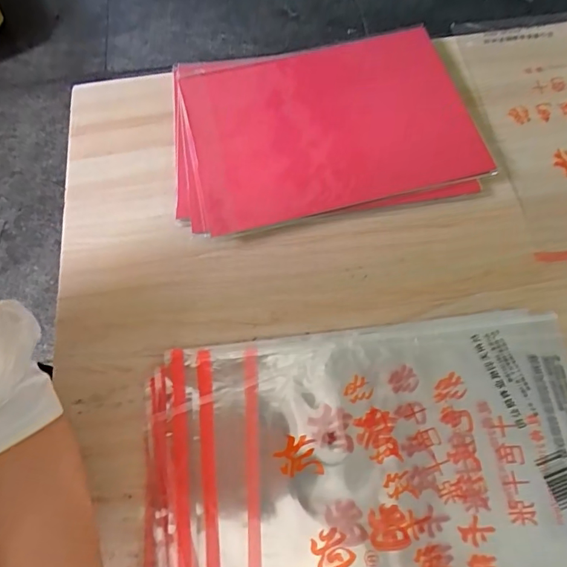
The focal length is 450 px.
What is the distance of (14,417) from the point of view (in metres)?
0.302

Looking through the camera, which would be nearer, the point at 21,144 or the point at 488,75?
the point at 488,75

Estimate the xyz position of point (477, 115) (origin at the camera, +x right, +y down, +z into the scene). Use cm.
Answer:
(22.6, -19.6, 52.8)

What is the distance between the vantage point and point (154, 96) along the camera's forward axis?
547 millimetres

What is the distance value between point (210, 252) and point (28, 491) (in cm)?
25.8

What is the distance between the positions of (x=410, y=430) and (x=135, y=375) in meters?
0.253

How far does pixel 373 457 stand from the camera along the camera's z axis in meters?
0.384

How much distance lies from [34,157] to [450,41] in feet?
4.633

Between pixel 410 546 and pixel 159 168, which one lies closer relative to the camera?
pixel 410 546

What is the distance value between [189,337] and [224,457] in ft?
0.374

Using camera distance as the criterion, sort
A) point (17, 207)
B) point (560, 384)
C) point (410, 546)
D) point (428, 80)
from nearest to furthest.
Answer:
point (410, 546) → point (560, 384) → point (428, 80) → point (17, 207)

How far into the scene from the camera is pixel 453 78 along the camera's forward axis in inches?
21.63

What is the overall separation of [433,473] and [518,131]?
15.58 inches

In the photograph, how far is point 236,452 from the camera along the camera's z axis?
1.275 feet

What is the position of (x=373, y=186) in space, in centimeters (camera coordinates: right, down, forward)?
(9.4, -10.1, 46.9)

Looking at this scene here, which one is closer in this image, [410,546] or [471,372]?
[410,546]

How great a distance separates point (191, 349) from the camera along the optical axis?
42.1 centimetres

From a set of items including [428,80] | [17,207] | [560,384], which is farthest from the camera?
[17,207]

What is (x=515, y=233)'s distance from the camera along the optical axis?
47.0cm

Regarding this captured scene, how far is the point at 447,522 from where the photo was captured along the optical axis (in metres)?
0.361

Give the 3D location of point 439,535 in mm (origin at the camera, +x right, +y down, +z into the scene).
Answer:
(123, 199, 358)

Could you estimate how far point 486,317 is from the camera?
1.406ft

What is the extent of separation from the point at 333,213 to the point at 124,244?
223 mm
